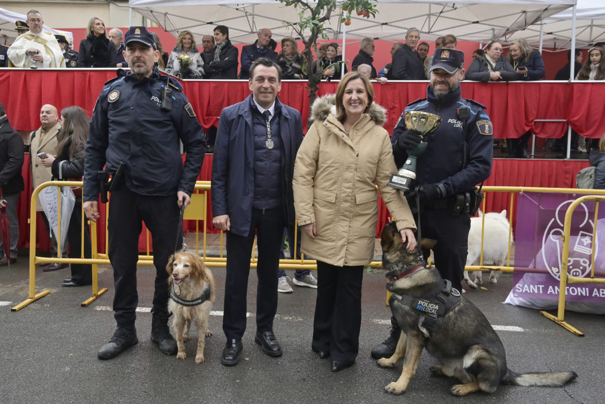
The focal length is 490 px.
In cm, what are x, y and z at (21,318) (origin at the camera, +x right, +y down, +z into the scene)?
(-276, 114, 477)

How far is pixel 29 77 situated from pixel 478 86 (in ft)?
25.0

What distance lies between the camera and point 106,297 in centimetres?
545

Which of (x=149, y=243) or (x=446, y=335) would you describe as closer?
(x=446, y=335)

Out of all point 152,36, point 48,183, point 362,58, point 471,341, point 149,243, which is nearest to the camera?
point 471,341

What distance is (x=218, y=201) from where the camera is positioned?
3.73 metres

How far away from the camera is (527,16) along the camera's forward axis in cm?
1030

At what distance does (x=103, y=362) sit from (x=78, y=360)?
8.1 inches

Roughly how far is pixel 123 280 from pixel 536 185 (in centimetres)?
706

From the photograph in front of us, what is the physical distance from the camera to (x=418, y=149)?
3488mm

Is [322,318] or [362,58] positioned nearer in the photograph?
[322,318]

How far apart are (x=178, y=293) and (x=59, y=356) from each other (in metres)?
1.11

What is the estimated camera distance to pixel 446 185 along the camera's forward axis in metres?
3.55

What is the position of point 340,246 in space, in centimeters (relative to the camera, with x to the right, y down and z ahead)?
(28, 33, 362)

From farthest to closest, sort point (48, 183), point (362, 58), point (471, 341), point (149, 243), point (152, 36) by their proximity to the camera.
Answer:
1. point (362, 58)
2. point (149, 243)
3. point (48, 183)
4. point (152, 36)
5. point (471, 341)

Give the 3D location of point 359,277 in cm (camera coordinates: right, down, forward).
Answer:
(44, 58, 375)

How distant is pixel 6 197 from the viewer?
7.09 m

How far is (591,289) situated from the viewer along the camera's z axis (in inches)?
199

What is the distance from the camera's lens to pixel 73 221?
19.6 ft

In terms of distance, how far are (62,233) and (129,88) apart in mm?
2743

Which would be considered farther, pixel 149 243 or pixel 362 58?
pixel 362 58

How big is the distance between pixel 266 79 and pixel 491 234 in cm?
390

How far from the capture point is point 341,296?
3.76m
